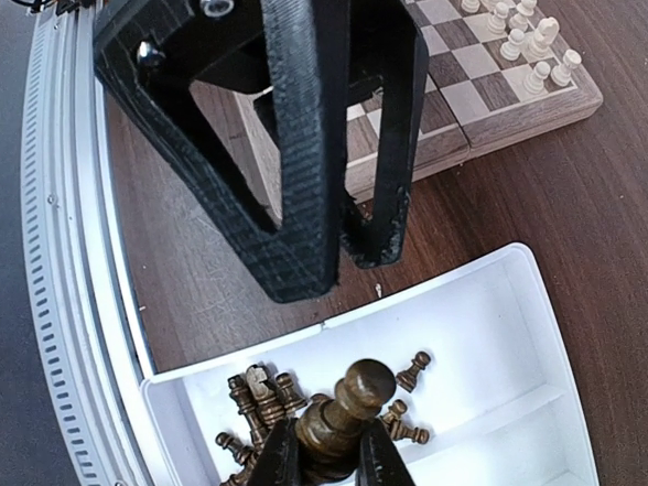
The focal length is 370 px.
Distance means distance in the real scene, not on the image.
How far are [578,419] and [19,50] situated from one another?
0.749 meters

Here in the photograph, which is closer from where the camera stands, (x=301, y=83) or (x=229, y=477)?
(x=301, y=83)

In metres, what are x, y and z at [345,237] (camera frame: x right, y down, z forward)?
(0.007, -0.002, 0.121)

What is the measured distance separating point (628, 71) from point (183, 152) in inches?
16.37

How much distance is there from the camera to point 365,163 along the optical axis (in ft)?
0.809

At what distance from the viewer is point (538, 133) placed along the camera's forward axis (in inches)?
10.16

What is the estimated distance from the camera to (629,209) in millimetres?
240

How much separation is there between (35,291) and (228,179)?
336 mm

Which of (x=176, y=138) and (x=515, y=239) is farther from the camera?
(x=515, y=239)

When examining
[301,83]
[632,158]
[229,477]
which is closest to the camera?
[301,83]

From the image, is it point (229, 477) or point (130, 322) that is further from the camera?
point (130, 322)

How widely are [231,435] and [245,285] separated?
112mm

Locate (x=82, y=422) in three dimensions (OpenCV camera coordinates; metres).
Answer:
(-0.212, 0.159, 0.256)

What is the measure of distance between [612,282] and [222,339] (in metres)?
0.304

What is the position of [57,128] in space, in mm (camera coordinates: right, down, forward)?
(-287, -122, 319)

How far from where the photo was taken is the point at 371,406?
0.078 m

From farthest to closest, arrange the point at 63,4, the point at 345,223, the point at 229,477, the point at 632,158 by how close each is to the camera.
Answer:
the point at 63,4 > the point at 632,158 > the point at 229,477 > the point at 345,223

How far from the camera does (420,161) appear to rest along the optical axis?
24.2 centimetres

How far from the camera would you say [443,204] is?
0.260 metres

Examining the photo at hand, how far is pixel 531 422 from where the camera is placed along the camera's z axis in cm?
21.8

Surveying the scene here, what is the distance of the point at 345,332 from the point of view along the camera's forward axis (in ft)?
0.812

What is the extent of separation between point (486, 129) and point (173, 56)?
227 mm

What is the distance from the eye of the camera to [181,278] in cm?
27.3
